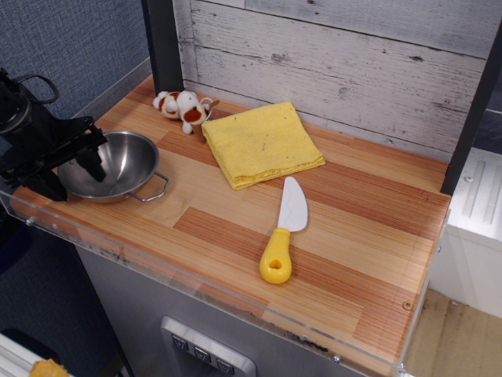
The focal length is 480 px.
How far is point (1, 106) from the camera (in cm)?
36.7
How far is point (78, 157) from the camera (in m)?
0.432
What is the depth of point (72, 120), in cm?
42.8
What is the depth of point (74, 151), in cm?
43.4
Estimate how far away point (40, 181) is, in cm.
43.7
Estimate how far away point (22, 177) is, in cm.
42.9
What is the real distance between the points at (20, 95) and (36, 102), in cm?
2.7
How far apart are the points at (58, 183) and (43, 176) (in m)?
0.028
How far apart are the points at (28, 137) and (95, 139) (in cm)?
5.8
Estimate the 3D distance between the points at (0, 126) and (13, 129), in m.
0.011
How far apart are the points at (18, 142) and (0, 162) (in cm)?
4.2
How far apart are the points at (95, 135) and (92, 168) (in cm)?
3.4
